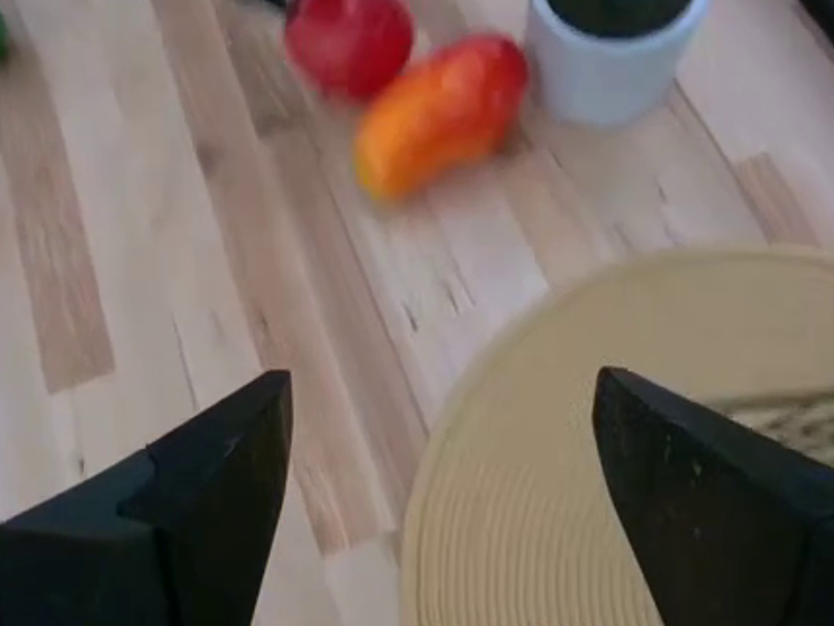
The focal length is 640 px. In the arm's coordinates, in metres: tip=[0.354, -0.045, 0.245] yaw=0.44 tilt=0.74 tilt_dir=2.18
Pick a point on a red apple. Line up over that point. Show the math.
Red apple: at (350, 24)
Where the gripper would land: (479, 489)
Gap right in the image: about -0.057 m
Gap up in the image: about 0.240 m
Image right, in the arm's axes = (cos(yaw), sin(yaw)) = (cos(0.44), sin(0.44)) = (0.905, 0.426)
Image up, in the arm's axes = (-sin(yaw), cos(yaw)) = (-0.426, 0.905)
Move = gap right * image right + gap up * image up = -0.057 * (0.905, 0.426) + 0.240 * (-0.426, 0.905) = (-0.154, 0.193) m
Target = tip + move = (0.354, -0.045) + (-0.154, 0.193) = (0.200, 0.148) m
Distance to move = sqrt((-0.154)^2 + 0.193^2) = 0.247 m
Lined up before moving (within 0.02 m)? 0.247 >= 0.02, so no
